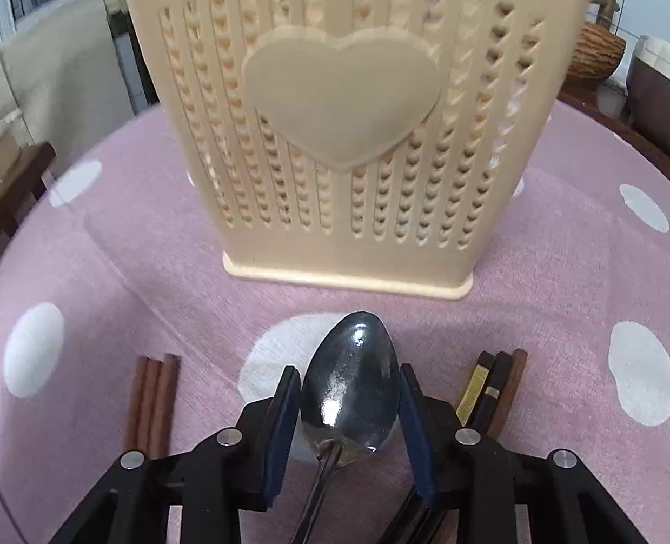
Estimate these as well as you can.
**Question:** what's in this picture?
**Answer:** A black two-finger gripper is around a shiny metal spoon on a pinkish-purple tablecloth with white dots, with a cream perforated holder with a heart on it behind and thin brown and black sticks lying on either side.

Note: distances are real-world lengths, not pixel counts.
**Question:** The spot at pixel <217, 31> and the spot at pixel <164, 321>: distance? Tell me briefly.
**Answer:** Approximately 13.7 centimetres.

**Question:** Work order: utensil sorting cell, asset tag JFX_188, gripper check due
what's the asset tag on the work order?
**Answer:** The asset tag is JFX_188.

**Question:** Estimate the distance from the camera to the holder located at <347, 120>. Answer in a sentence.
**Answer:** That's 9.4 centimetres.

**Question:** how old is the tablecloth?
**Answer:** can't tell from a photo

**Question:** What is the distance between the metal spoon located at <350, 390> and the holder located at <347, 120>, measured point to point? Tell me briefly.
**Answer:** Around 8.7 centimetres.

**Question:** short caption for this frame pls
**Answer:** Gripper at a spoon on a dotted tablecloth

